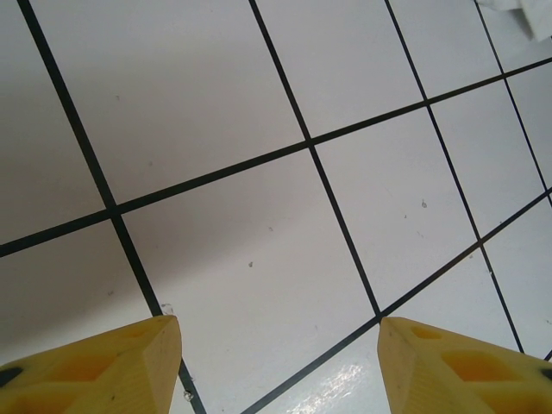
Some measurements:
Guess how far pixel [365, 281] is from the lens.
181 millimetres

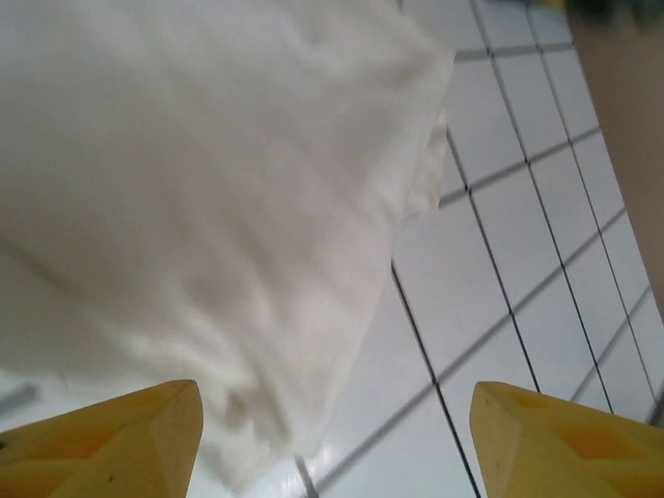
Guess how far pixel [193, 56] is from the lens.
192 millimetres

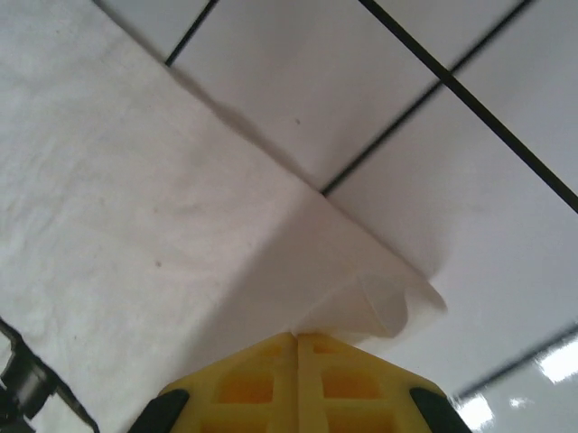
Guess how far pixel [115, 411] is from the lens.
212 millimetres

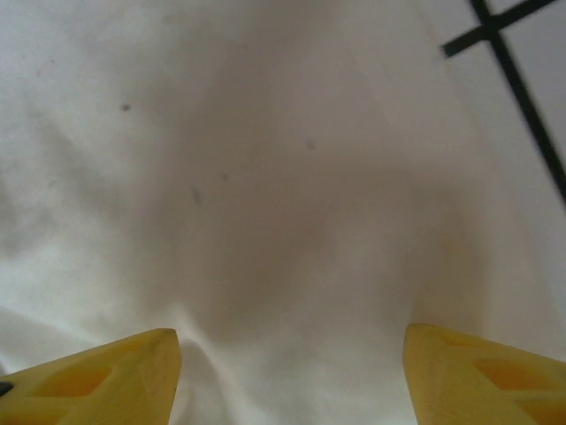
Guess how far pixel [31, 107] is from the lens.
122 millimetres

